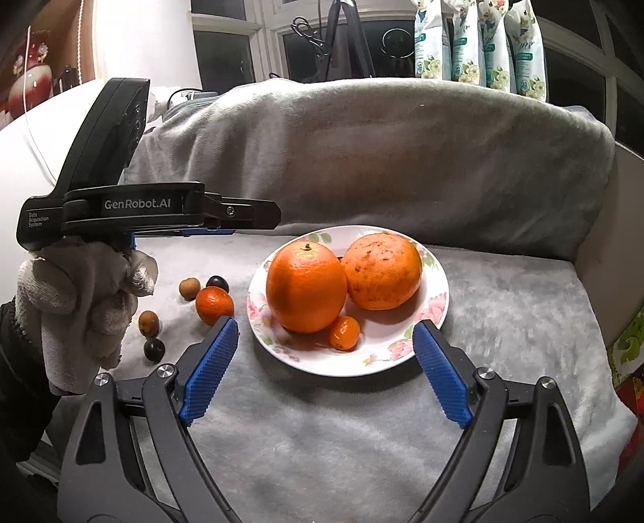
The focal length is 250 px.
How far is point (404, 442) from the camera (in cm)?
12.1
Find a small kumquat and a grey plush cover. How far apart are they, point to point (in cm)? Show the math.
Small kumquat: pixel (344, 333), depth ~ 18.5 cm
Grey plush cover: pixel (503, 322), depth ~ 17.9 cm
Gap across the image ~ 15.0 cm
Depth gap = 18.5 - 17.9 = 0.6 cm
Total distance = sqrt(gap across the image**2 + depth gap**2) = sqrt(15.0**2 + 0.6**2) = 15.0 cm
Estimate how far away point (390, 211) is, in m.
0.288
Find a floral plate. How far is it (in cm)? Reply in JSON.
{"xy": [437, 282], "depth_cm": 20.1}
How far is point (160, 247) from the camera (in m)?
0.369
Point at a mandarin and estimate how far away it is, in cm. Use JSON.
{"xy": [214, 305], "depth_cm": 21.2}
